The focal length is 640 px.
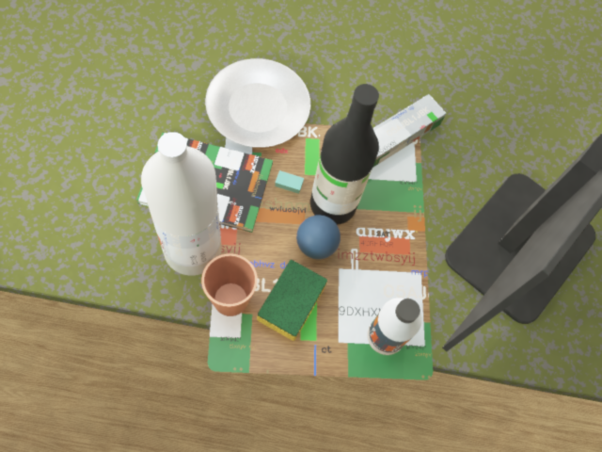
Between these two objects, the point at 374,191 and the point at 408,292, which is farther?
the point at 374,191

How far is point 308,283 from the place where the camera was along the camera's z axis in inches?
37.03

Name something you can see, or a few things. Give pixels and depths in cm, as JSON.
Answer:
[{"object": "bottle", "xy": [183, 204], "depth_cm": 74.8}, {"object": "sponge", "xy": [292, 299], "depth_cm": 92.9}, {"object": "block", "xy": [289, 182], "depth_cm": 102.5}]

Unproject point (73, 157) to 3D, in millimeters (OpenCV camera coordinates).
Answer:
(-363, -109, 1026)

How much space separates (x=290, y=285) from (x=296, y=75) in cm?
38.0

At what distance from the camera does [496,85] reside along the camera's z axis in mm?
1153

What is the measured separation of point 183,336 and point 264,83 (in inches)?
32.80

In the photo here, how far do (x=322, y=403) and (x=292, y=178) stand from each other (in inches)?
32.55

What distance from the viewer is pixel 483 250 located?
1.011 m

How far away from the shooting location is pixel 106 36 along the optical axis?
112.4cm

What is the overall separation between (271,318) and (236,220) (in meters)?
0.170

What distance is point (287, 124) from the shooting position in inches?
42.21

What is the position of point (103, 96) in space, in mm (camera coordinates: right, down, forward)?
(-330, -216, 1076)

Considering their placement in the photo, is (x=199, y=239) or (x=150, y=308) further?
(x=150, y=308)

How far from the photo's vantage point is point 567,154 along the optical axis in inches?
43.57

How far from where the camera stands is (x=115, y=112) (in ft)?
3.495

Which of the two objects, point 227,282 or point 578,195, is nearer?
point 578,195

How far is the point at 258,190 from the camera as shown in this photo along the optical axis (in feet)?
3.334
